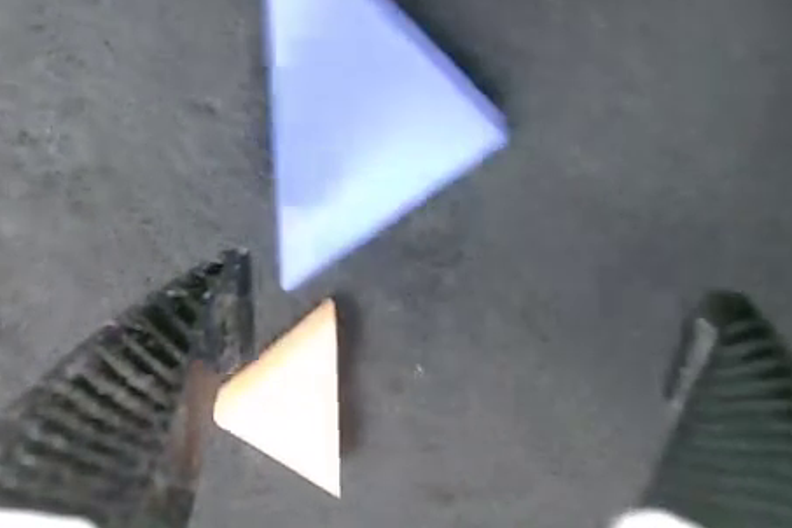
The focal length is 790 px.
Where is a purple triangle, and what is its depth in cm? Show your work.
Location: (378, 121)
Opposite edges: (272, 91), (467, 80)
Size in the image = √((467 − 272)² + (91 − 80)²) = 195 px
Real size ≈ 3.0 cm
Depth = focal length × real size / size in the image = 790 × 3.0 / 195 = 12.2 cm
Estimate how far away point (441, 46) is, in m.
0.123
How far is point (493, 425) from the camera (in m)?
0.170
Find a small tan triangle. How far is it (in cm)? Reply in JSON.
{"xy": [277, 404], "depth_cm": 15.8}
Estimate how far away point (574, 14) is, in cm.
12.0
